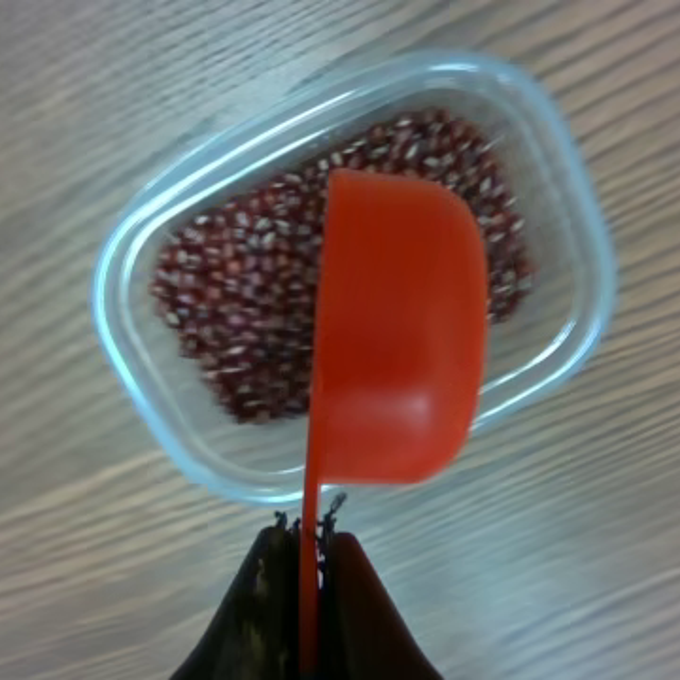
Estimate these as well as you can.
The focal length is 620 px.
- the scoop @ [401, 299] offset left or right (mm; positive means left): -12
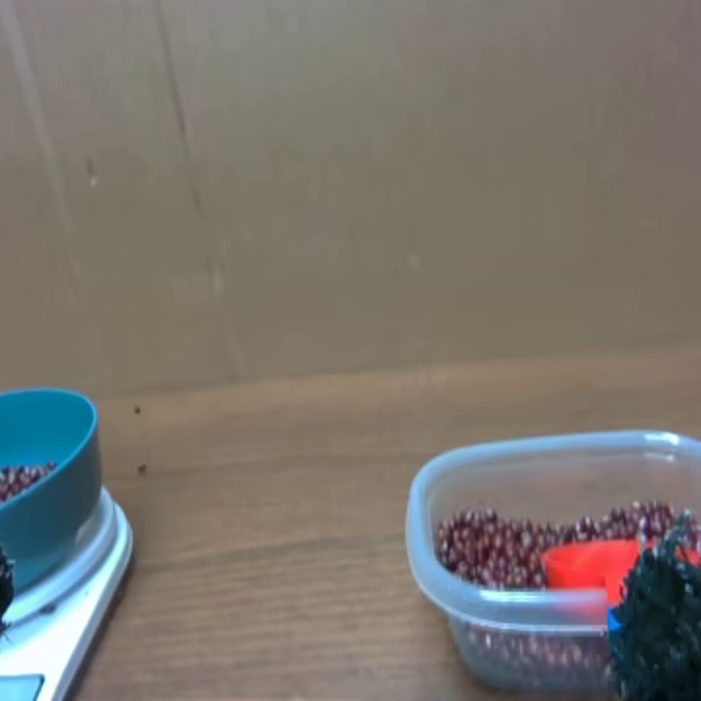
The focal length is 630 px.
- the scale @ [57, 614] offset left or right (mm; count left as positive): +147
